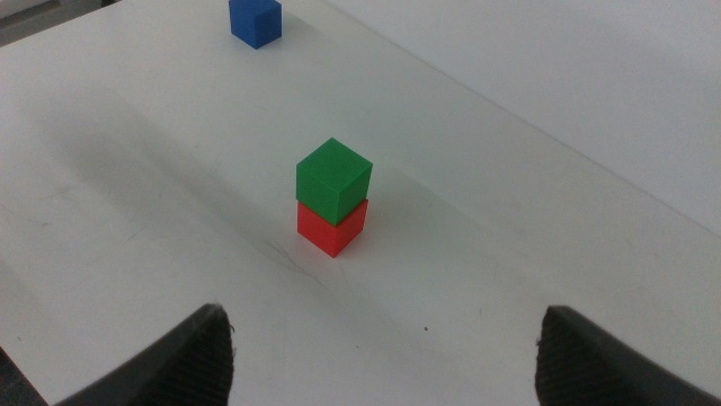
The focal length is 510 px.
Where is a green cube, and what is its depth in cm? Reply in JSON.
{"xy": [334, 169], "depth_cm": 46.0}
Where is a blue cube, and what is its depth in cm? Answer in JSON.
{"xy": [261, 32], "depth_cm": 72.5}
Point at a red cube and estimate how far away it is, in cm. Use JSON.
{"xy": [331, 237], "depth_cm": 50.7}
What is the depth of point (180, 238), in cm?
52.7
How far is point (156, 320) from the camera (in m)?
0.47
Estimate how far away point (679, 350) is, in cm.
51.8
